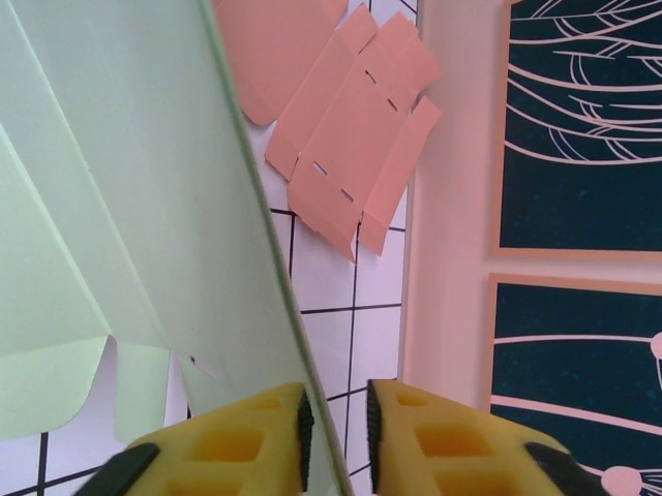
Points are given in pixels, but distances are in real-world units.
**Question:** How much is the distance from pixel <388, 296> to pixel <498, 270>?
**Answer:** 0.139 meters.

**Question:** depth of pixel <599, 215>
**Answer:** 0.433 meters.

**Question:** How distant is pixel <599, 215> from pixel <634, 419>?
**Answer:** 0.209 meters.

